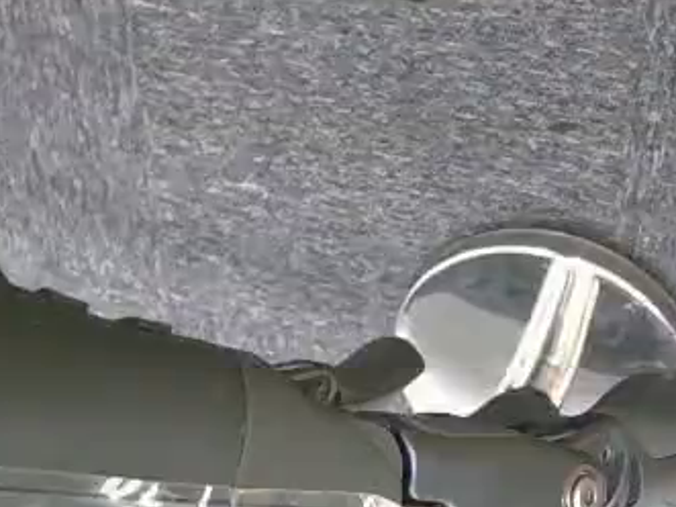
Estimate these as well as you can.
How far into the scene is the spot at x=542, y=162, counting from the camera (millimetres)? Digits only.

805

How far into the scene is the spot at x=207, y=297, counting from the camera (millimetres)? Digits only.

1116

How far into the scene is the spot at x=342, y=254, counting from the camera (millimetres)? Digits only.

979

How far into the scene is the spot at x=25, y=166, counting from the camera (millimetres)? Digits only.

1136

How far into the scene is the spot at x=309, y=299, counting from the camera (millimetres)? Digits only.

1041

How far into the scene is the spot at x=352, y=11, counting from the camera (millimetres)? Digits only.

813

